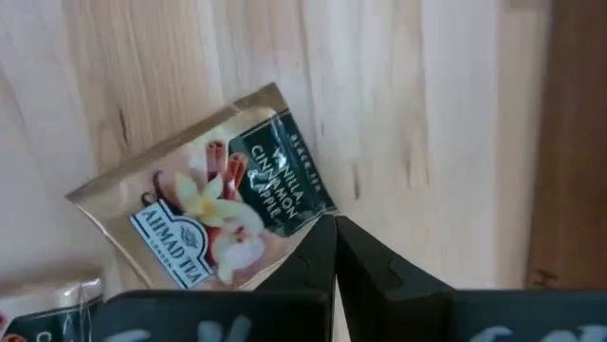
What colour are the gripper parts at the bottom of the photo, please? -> The gripper parts are mostly black.
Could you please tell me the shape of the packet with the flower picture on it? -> Flat and rectangular
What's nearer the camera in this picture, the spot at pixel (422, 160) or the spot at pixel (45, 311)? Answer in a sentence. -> Between the spot at pixel (422, 160) and the spot at pixel (45, 311), the lens is nearest to the spot at pixel (45, 311).
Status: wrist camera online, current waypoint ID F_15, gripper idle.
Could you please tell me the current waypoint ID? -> Waypoint F_15
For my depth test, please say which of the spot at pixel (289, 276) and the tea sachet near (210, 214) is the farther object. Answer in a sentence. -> Checking the spot at pixel (289, 276) against the tea sachet near (210, 214), the farther from the camera turns out to be the tea sachet near (210, 214).
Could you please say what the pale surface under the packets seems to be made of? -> It seems to be made of wood.
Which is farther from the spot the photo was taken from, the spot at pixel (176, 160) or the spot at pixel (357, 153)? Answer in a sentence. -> Out of the spot at pixel (176, 160) and the spot at pixel (357, 153), the one further from the camera is the spot at pixel (357, 153).
